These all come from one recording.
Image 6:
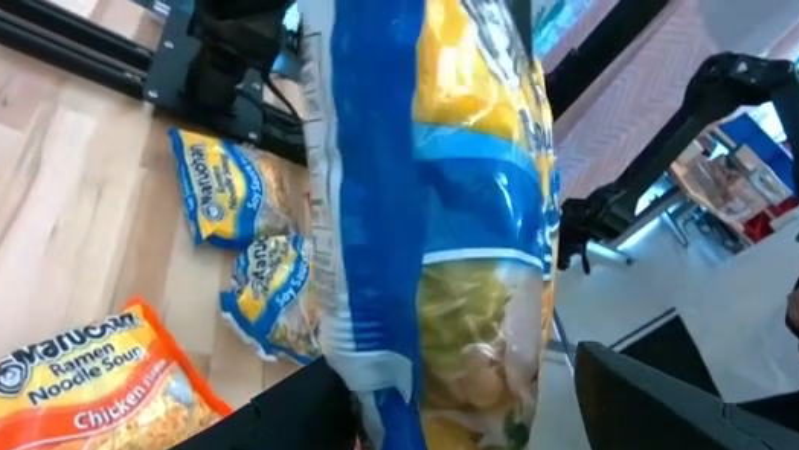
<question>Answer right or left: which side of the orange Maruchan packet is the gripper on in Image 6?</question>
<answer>Right.</answer>
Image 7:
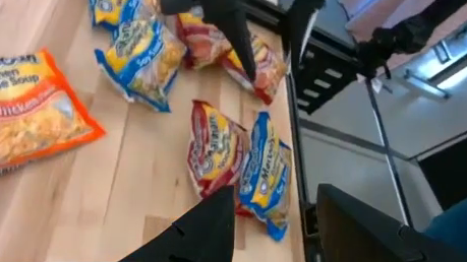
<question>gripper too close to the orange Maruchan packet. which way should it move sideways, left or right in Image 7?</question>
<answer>Right.</answer>
